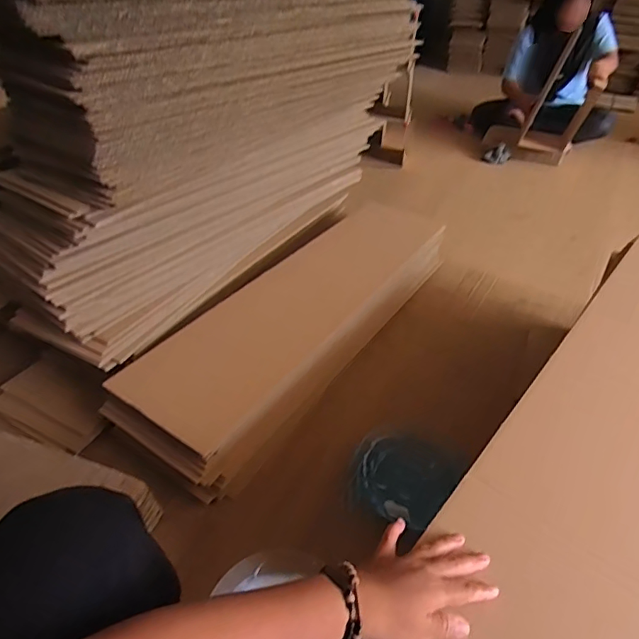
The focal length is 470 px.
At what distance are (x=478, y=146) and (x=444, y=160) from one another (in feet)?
0.803

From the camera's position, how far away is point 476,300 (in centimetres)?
131.3

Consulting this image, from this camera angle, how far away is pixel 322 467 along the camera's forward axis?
88.2 centimetres

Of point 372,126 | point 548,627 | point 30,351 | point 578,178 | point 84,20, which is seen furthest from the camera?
point 578,178

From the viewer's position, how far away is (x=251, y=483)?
2.769 feet

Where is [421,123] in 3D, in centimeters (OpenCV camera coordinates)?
(48.3, -93.0, 223.5)

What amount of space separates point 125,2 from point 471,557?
2.723 feet

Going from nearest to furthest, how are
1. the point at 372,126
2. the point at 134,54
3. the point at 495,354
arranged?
the point at 134,54
the point at 495,354
the point at 372,126

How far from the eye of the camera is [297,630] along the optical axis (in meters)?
0.351

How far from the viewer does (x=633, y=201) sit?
1.807 metres

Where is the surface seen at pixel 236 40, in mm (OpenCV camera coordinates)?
(-150, -504, 851)

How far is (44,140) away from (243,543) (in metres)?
0.823

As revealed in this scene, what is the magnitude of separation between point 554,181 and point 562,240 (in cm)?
42.2

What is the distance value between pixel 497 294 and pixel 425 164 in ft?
2.792

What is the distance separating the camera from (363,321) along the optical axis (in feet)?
3.713

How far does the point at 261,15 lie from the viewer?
2.836ft

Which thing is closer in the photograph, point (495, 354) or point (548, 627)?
point (548, 627)

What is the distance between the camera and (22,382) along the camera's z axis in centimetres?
97.8

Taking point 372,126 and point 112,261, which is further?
point 372,126

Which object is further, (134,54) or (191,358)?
(191,358)

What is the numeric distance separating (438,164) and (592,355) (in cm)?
146.5

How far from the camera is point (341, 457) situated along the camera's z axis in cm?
89.4

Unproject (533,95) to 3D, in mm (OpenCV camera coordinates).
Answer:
(973, -1018, 2143)
